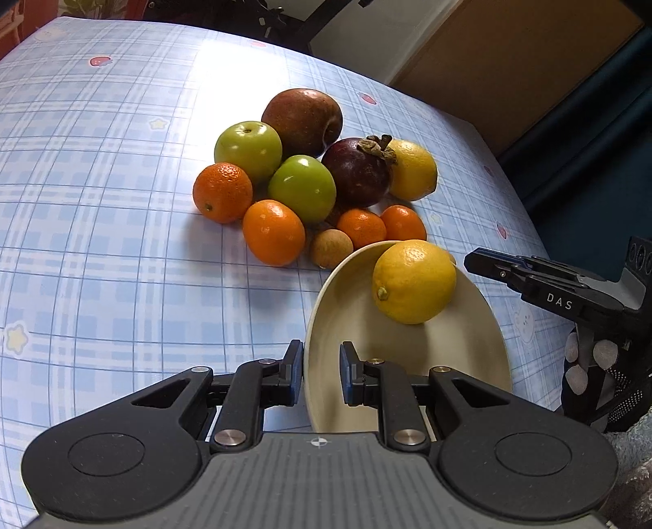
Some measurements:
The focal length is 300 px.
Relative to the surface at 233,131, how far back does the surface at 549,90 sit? 24.5 cm.
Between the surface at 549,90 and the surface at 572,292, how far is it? 57.9 cm.
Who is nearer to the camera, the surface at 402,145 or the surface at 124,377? The surface at 124,377.
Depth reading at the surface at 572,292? 15.4 cm.
